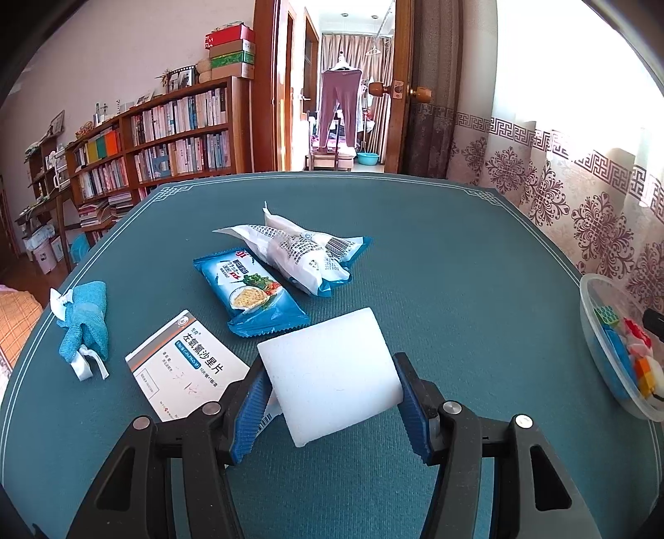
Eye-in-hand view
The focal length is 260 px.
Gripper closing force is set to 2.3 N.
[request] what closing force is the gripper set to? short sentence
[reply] The gripper closing force is set to 2.3 N.
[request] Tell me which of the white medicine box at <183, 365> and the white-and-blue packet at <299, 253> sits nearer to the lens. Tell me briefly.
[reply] Should be the white medicine box.
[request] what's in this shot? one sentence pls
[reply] A two-jaw gripper with a white block at its jaws over a teal-topped table with packets, a box, a blue cloth item and a tub of colourful items, with bookshelves, an open doorway and a curtained window behind.
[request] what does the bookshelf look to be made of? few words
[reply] Brown wood
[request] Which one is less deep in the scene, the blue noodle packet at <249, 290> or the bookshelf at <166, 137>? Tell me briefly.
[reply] The blue noodle packet is the nearer one.
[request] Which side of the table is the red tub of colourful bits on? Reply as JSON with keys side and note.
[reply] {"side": "right", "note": "the tub is clear, not red"}
